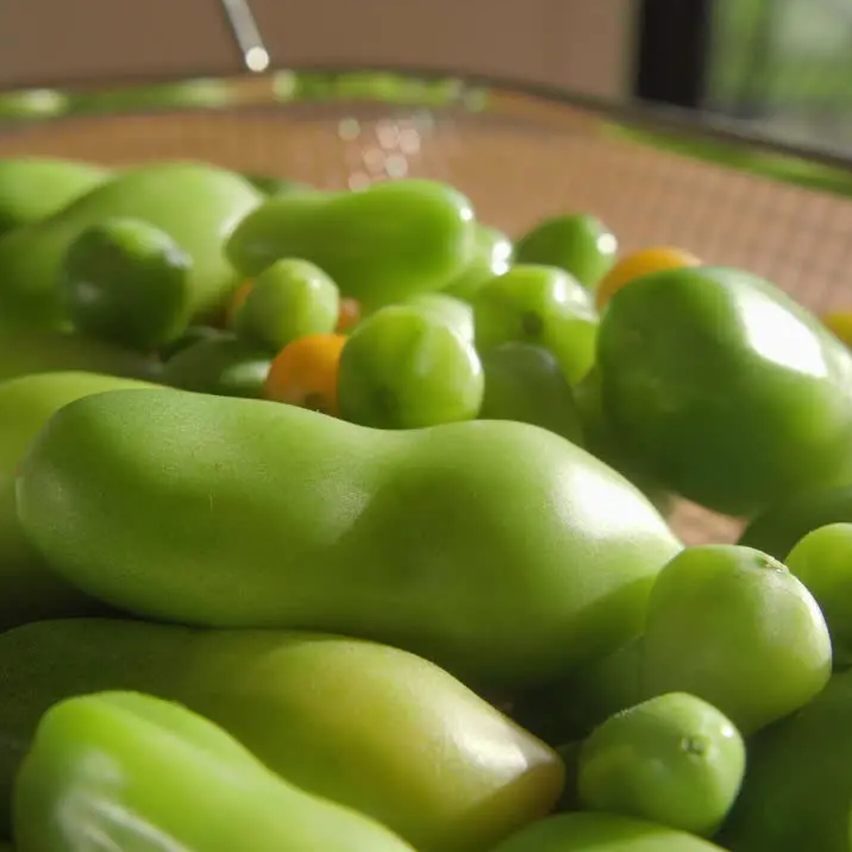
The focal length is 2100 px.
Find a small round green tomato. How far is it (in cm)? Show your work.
Position in the image: (735, 634)
Edge pixels: (653, 586), (822, 686)
Apparent size = sqrt((822 - 653)^2 + (686 - 586)^2) = 196 px
True size: about 2.7 cm
Distance = focal length * true size / apparent size = 2100 * 2.7 / 196 = 28.9 cm
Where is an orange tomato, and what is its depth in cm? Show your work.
Position in the image: (640, 268)
Edge pixels: (595, 293), (688, 251)
Apparent size = sqrt((688 - 595)^2 + (293 - 251)^2) = 102 px
True size: about 2.0 cm
Distance = focal length * true size / apparent size = 2100 * 2.0 / 102 = 41.2 cm
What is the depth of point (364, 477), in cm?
30.1
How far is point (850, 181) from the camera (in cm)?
44.9
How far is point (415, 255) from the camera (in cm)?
38.5
